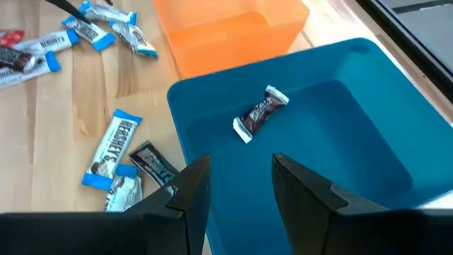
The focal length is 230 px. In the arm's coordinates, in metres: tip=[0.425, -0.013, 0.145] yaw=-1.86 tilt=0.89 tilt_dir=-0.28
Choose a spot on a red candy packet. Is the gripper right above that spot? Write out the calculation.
Red candy packet: pixel (11, 35)
Spot straight below the gripper: (236, 217)
Offset right in the image ~ -0.332 m
Offset up in the image ~ 0.250 m
Image right, in the arm's axes = (cos(yaw), sin(yaw)) = (cos(-1.86), sin(-1.86)) = (-0.285, -0.958)
Image up, in the arm's axes = (-sin(yaw), cos(yaw)) = (0.958, -0.285)
Move = offset right * image right + offset up * image up = -0.332 * (-0.285, -0.958) + 0.250 * (0.958, -0.285) = (0.334, 0.247) m
New position = tip + move = (0.425, -0.013) + (0.334, 0.247) = (0.759, 0.234) m
Length of the move = sqrt(0.334**2 + 0.247**2) = 0.415 m
Lined up (within 0.02 m)? 0.415 >= 0.02, so no
